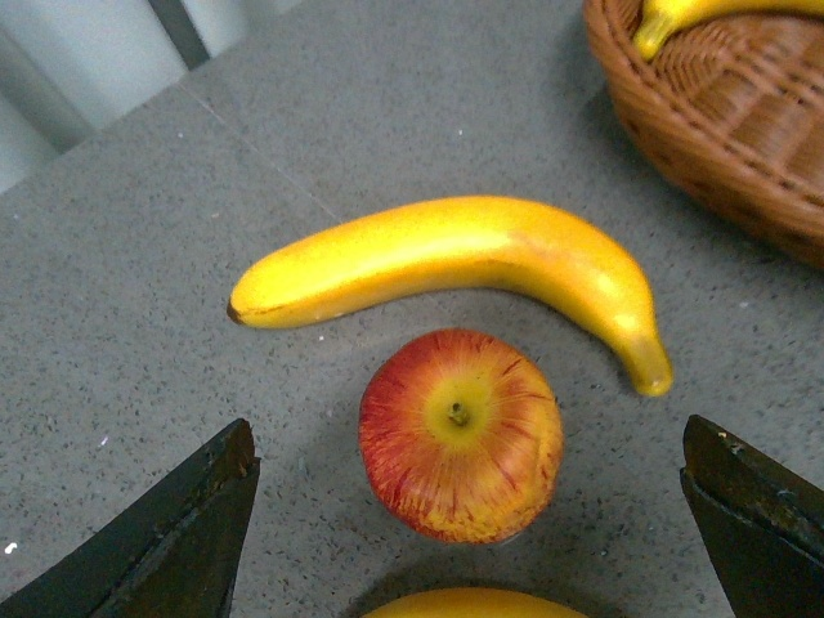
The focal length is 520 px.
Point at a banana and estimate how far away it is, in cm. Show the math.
Pixel: (533, 250)
Endpoints: (289, 246), (653, 309)
Size in the image = sqrt((653 - 289)^2 + (309 - 246)^2) = 369 px
True size ≈ 15.6 cm
Depth = focal length * true size / size in the image = 520 * 15.6 / 369 = 22.0 cm
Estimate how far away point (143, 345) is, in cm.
25.7
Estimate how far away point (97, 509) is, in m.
0.220
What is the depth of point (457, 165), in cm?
28.7
